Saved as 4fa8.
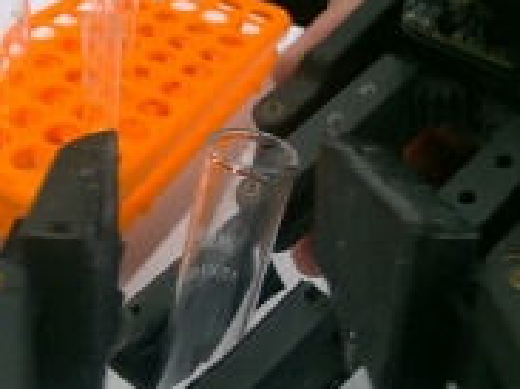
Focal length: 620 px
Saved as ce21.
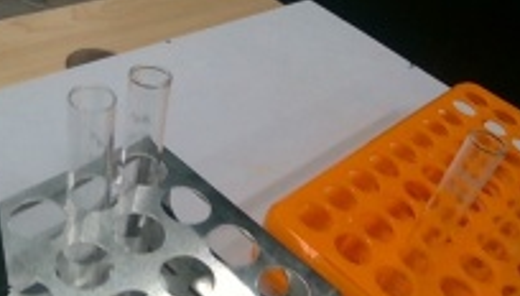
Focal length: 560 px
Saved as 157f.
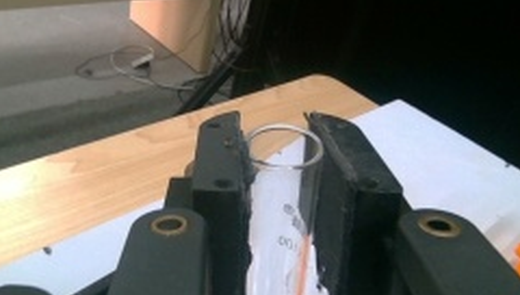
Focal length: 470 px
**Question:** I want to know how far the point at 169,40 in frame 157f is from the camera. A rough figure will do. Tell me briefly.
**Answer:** Roughly 198 cm from the viewpoint.

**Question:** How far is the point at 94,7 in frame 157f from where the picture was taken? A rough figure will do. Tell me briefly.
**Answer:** Around 229 cm.

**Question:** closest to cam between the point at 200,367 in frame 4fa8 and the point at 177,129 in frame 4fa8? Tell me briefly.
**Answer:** Going with the point at 200,367 in frame 4fa8.

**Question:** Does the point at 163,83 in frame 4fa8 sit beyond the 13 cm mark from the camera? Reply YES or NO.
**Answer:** YES.

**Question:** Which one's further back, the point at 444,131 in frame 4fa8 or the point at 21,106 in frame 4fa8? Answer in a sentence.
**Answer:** The point at 21,106 in frame 4fa8 is farther.

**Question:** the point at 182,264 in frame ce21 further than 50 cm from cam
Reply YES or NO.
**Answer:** NO.

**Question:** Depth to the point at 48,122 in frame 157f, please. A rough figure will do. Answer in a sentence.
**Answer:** Its depth is about 148 cm.

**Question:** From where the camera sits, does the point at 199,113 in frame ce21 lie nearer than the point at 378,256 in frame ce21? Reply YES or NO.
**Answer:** NO.

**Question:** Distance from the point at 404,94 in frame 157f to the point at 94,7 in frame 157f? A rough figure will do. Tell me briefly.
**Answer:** ~168 cm

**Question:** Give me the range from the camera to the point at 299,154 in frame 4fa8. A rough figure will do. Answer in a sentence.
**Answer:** It's 14 cm away.

